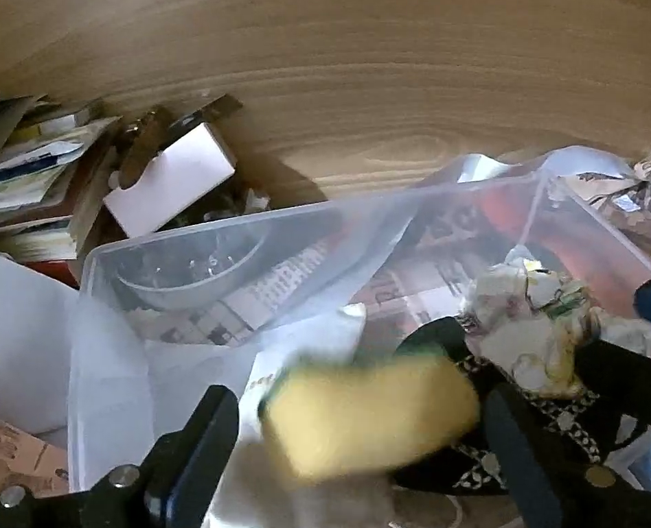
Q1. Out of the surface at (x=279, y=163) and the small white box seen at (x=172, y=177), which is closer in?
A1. the small white box seen at (x=172, y=177)

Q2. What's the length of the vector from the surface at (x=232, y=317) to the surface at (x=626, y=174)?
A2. 40.9 cm

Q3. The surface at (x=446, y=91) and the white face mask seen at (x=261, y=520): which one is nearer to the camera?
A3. the white face mask seen at (x=261, y=520)

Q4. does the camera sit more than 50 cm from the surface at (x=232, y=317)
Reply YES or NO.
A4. NO

